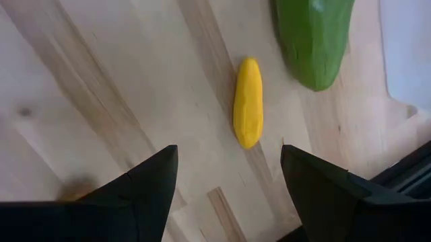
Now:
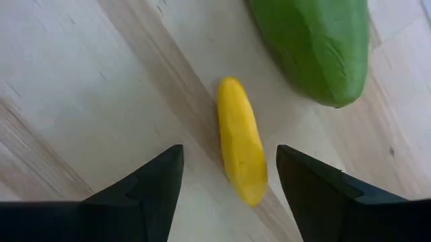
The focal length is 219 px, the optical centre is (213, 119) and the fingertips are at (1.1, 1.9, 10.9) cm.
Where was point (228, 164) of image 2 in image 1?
[237, 118]
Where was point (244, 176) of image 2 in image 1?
[247, 127]
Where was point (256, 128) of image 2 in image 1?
[262, 98]
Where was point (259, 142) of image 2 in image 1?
[262, 107]
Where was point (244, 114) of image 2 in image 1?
[257, 87]
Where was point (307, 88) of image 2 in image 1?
[299, 76]
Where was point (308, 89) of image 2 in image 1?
[300, 77]
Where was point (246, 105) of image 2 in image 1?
[259, 81]
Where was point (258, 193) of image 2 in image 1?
[254, 140]
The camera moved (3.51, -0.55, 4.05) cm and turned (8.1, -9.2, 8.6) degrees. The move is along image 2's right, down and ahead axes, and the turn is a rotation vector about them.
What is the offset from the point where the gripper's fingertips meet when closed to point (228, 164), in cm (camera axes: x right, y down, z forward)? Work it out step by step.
Match in image 1: (237, 118)
Lens distortion: small
Without the rotation = (237, 118) rotated by (-8.1, 9.2, -8.6) degrees = (276, 143)
Parallax in x = 276 − 228 = 48 px
Pixels from centre = 276 − 213 = 63 px
Depth = (focal length × move right − pixels from centre × move ahead) / parallax = (219 × 3.51 − 63 × 4.05) / 48 = (768.69 − 255.15) / 48 = 513.54 / 48 = 10.7 cm
Right of the camera = (x − centre x) × depth / focal length = (228 − 213) × 10.7 / 219 = 0.7 cm
Down from the camera = (y − centre y) × depth / focal length = (164 − 119) × 10.7 / 219 = 2.2 cm
From the fingertips = (right, down, depth) − fingertips = (0.7, 2.2, 10.7) − (1.1, 1.9, 10.9) = (-0.4, 0.3, -0.2) cm
Is that point where the fingertips would close? yes
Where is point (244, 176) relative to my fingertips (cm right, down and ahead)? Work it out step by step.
Match in image 1: (247, 127)
Lens distortion: small
Without the rotation = (247, 127) rotated by (-8.1, 9.2, -8.6) degrees = (288, 151)
Parallax in x = 288 − 244 = 44 px
Pixels from centre = 288 − 213 = 75 px
Depth = (focal length × move right − pixels from centre × move ahead) / parallax = (219 × 3.51 − 75 × 4.05) / 44 = (768.69 − 303.75) / 44 = 464.94 / 44 = 10.6 cm
Right of the camera = (x − centre x) × depth / focal length = (244 − 213) × 10.6 / 219 = 1.5 cm
Down from the camera = (y − centre y) × depth / focal length = (176 − 119) × 10.6 / 219 = 2.8 cm
From the fingertips = (right, down, depth) − fingertips = (1.5, 2.8, 10.6) − (1.1, 1.9, 10.9) = (0.4, 0.9, -0.3) cm
Is that point where the fingertips would close? yes
